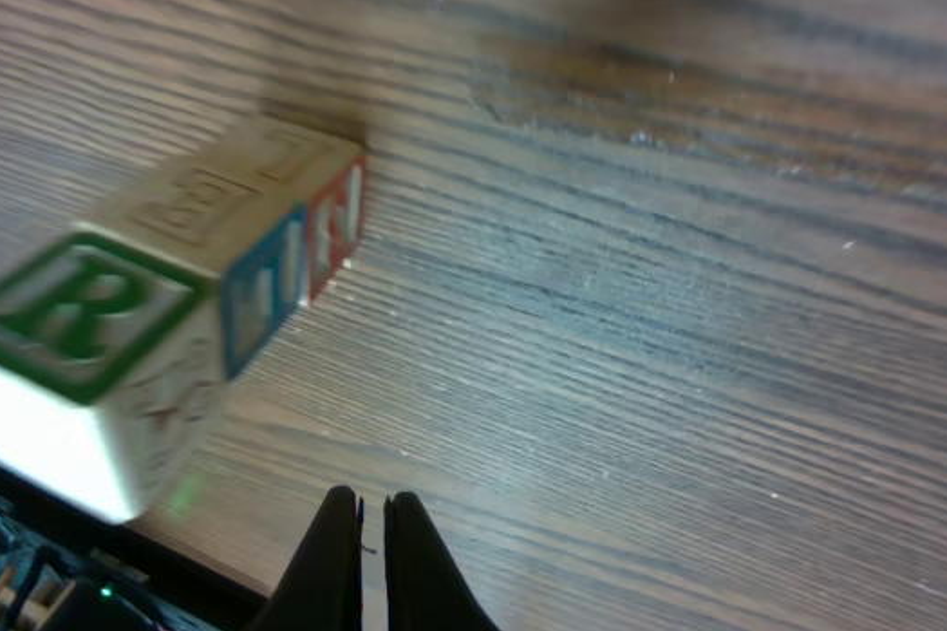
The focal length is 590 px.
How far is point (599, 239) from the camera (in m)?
0.130
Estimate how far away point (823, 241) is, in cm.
11.1
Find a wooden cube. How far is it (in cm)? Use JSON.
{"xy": [75, 358], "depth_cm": 8.2}
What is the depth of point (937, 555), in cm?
14.3
